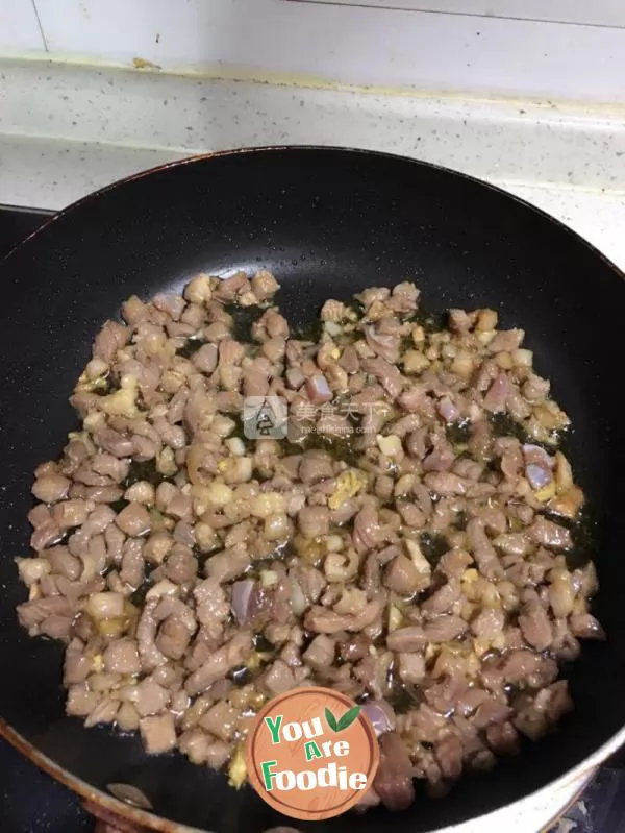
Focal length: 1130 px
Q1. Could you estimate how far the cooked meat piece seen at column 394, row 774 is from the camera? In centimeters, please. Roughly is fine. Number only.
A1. 43

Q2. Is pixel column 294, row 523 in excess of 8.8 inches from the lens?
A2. yes

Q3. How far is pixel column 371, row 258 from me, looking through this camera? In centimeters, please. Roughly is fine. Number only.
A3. 58

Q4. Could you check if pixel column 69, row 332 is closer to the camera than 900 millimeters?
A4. yes

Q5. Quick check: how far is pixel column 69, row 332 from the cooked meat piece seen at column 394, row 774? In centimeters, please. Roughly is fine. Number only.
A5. 26

